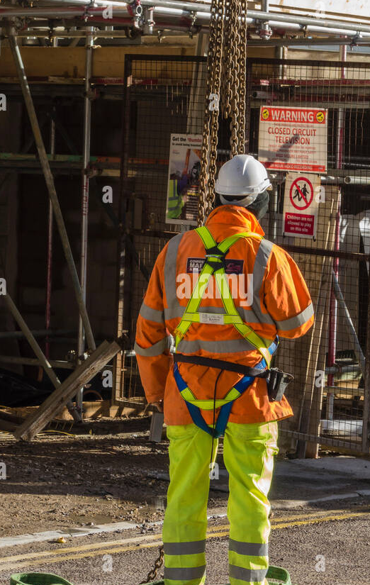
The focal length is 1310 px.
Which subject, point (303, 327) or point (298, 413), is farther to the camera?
point (298, 413)

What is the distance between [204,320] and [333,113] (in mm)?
7032

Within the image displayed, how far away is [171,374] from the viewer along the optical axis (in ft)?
21.9

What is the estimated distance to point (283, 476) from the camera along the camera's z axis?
10.4 meters

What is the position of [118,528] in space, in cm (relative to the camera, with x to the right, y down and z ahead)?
(-44, 155, 858)

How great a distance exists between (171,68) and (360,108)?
1971 mm

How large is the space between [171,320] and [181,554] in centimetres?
117

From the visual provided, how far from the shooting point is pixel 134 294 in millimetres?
12876

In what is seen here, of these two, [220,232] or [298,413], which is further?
[298,413]

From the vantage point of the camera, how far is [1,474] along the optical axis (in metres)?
10.0

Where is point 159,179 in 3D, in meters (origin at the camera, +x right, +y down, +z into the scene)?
(-0.24, -1.06, 12.35)

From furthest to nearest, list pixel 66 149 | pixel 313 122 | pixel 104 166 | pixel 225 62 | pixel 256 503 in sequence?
pixel 66 149, pixel 104 166, pixel 313 122, pixel 225 62, pixel 256 503

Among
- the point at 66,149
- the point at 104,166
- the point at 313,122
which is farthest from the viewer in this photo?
the point at 66,149

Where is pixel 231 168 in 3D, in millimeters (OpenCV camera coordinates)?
(235, -628, 6656)

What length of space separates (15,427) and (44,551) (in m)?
3.81

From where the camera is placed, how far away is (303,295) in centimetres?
658

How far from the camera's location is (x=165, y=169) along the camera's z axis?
12.1 meters

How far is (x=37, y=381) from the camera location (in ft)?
46.7

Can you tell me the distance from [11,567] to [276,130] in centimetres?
462

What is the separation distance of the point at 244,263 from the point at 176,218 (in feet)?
17.1

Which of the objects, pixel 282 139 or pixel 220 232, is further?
pixel 282 139

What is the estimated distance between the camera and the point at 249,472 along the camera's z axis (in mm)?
6345

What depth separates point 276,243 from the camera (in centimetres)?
1141
